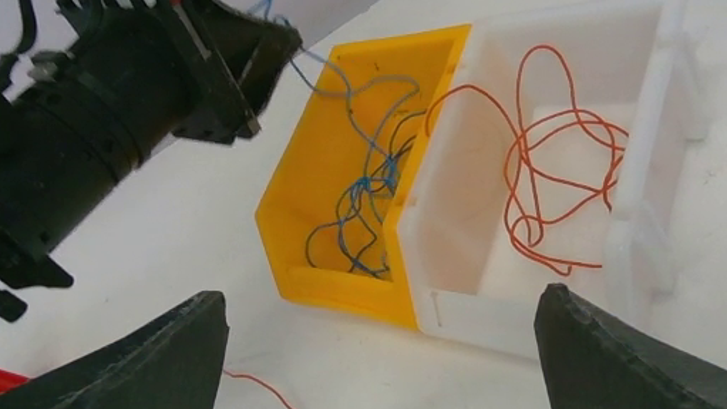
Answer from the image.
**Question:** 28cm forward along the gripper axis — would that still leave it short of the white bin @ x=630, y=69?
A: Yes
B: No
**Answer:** B: No

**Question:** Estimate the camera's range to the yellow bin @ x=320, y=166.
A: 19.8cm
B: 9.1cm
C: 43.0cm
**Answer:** C: 43.0cm

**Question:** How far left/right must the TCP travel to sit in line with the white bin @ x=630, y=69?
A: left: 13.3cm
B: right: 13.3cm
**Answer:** B: right: 13.3cm

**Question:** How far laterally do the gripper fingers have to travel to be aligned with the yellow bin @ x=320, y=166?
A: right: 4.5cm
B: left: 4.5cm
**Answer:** B: left: 4.5cm

